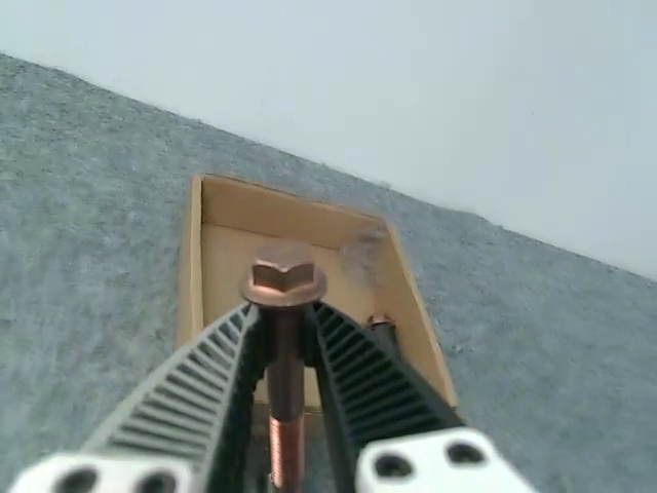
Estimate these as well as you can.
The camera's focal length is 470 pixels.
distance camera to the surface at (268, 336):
12.0 centimetres.
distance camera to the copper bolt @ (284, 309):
11.3 centimetres.
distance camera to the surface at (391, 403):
9.0 centimetres.
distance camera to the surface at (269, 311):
11.7 centimetres.
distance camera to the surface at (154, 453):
7.9 centimetres.
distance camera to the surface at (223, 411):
8.7 centimetres.
